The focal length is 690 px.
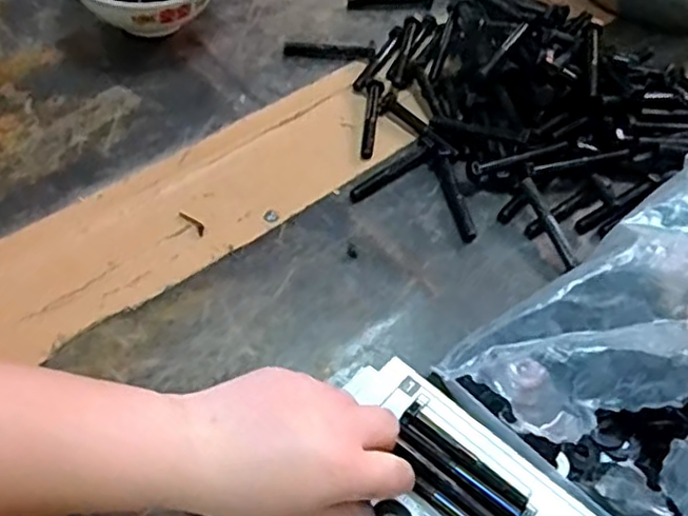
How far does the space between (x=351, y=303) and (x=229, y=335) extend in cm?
8.7

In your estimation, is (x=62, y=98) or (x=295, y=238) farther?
(x=62, y=98)

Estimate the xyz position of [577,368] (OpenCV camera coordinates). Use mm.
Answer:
(141, 67, 419)

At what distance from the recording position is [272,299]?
47.3 cm

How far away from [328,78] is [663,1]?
1.062ft

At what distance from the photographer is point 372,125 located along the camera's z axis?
579 millimetres

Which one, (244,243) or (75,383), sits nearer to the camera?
(75,383)

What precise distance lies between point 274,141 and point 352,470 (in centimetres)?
32.5

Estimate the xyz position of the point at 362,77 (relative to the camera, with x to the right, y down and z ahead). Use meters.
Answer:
(0.015, -0.155, 0.609)

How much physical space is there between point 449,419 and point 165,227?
9.71 inches

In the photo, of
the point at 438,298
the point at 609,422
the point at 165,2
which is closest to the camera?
the point at 609,422

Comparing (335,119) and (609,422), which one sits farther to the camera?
(335,119)

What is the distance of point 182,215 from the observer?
509 millimetres

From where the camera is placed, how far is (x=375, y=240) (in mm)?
509

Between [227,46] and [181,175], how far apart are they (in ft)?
0.52

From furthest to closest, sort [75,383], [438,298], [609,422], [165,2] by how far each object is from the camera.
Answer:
1. [165,2]
2. [438,298]
3. [609,422]
4. [75,383]

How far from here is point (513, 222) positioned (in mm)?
535

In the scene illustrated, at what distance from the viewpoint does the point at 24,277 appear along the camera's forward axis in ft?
1.51

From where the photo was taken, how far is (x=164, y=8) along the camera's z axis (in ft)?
1.85

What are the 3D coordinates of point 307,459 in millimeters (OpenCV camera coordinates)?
(-16, 88, 294)

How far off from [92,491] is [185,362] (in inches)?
6.49

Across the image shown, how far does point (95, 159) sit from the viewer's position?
536mm

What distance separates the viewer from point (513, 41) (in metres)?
0.59
